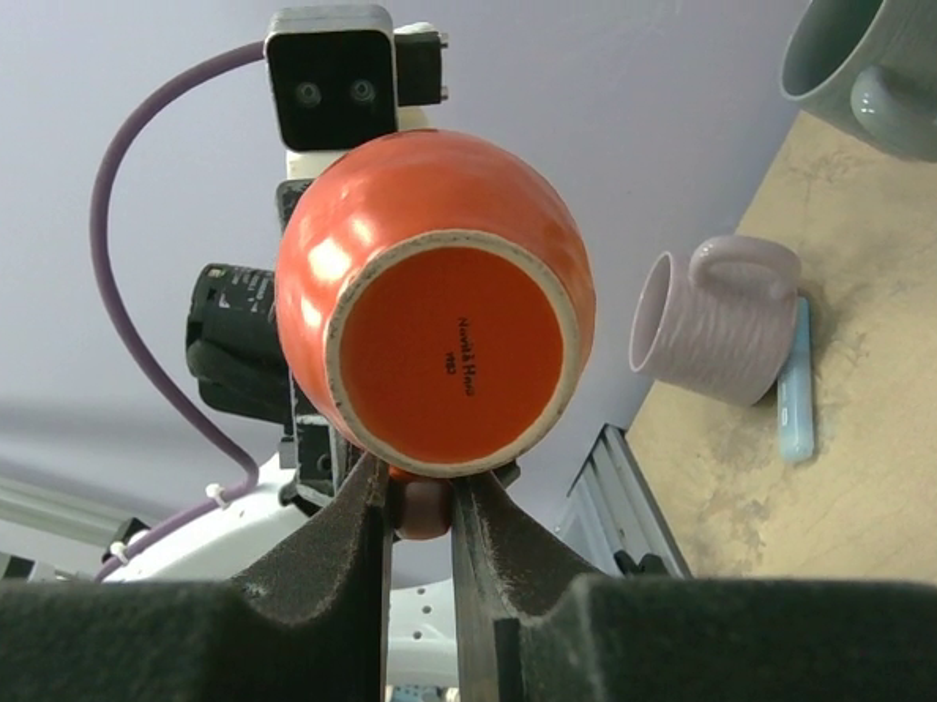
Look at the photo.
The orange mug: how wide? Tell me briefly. 5.5 centimeters wide.
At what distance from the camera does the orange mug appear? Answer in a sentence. Its depth is about 9.9 centimeters.
